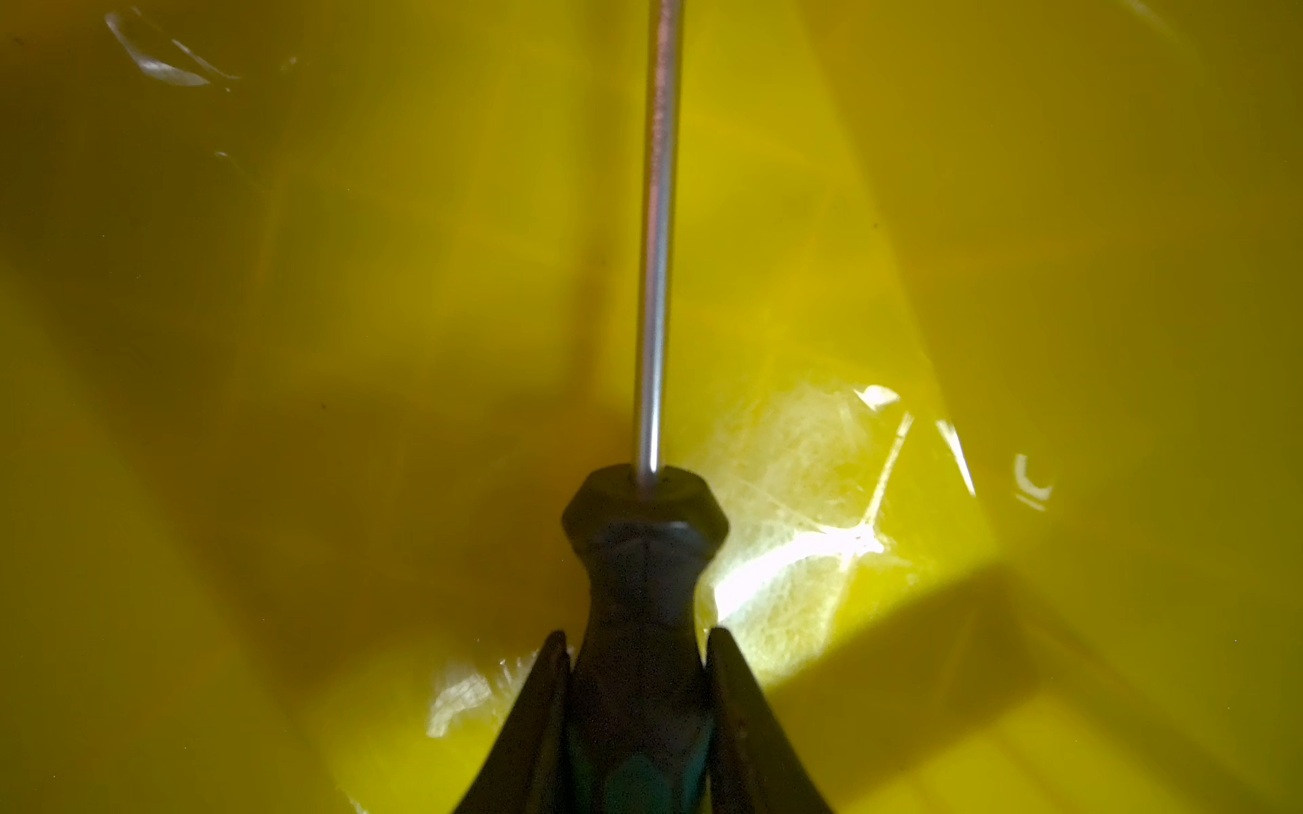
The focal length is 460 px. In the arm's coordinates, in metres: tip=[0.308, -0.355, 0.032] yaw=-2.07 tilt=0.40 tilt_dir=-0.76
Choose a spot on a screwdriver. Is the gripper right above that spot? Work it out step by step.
Screwdriver: at (617, 736)
Going straight down, the gripper lands at: (644, 655)
Gap right in the image ≈ -0.007 m
Gap up in the image ≈ 0.004 m
Image right, in the arm's axes = (cos(yaw), sin(yaw)) = (cos(-2.07), sin(-2.07)) = (-0.479, -0.878)
Image up, in the arm's axes = (-sin(yaw), cos(yaw)) = (0.878, -0.479)
Move = gap right * image right + gap up * image up = -0.007 * (-0.479, -0.878) + 0.004 * (0.878, -0.479) = (0.007, 0.004) m
Target = tip + move = (0.308, -0.355) + (0.007, 0.004) = (0.315, -0.351) m
Distance to move = sqrt(0.007^2 + 0.004^2) = 0.008 m
Lined up (within 0.02 m)? 0.008 < 0.02, so yes
